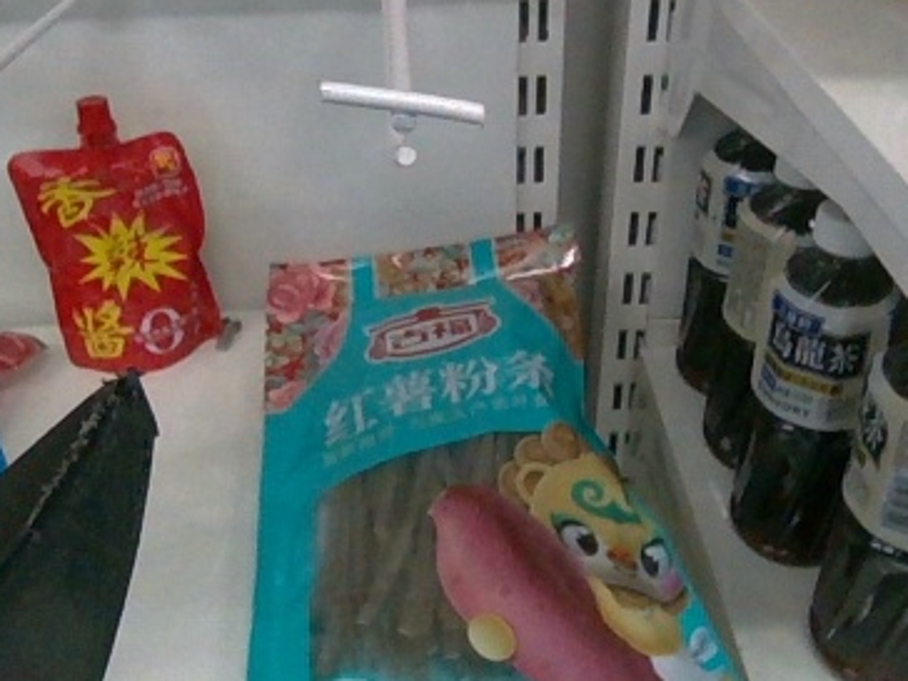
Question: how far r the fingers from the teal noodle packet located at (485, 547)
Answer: About 35.3 cm

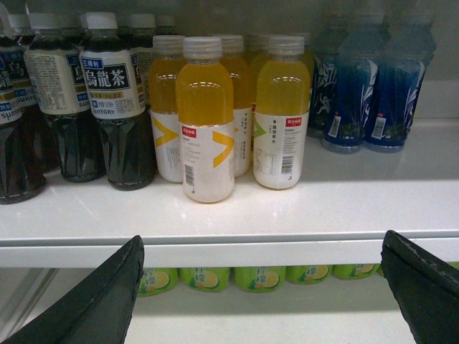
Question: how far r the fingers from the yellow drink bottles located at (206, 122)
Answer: About 22.0 cm

